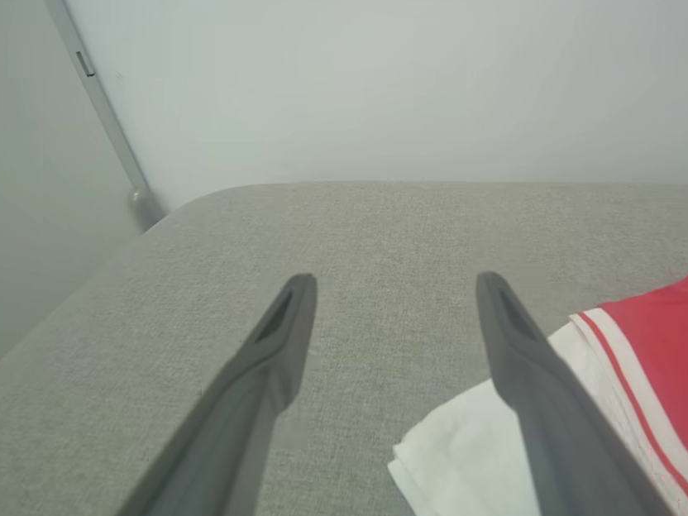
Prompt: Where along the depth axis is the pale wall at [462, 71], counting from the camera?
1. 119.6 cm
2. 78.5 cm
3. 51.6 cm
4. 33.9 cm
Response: 3.

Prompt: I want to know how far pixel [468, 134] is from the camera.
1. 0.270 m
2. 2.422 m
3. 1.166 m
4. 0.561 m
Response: 4.

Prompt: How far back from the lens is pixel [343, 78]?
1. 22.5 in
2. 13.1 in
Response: 1.

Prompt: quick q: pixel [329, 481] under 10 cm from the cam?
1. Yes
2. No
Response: 2.

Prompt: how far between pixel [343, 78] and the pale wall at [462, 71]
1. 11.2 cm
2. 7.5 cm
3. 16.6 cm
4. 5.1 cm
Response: 3.

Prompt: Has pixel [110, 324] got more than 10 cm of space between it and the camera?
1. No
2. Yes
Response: 2.

